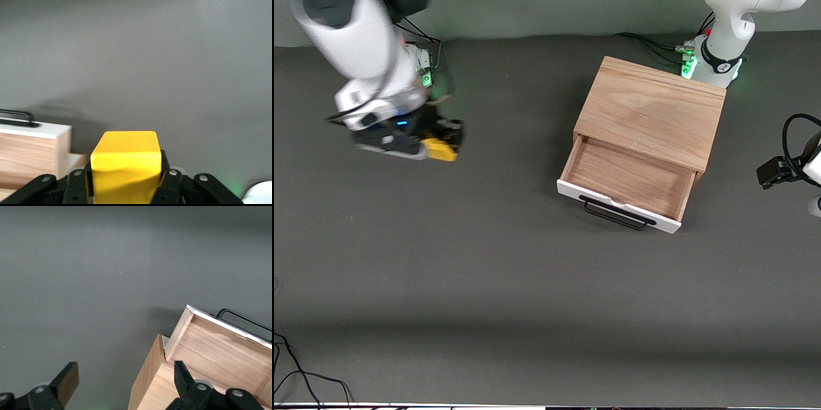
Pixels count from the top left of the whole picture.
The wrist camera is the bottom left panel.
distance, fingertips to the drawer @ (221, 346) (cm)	39.4
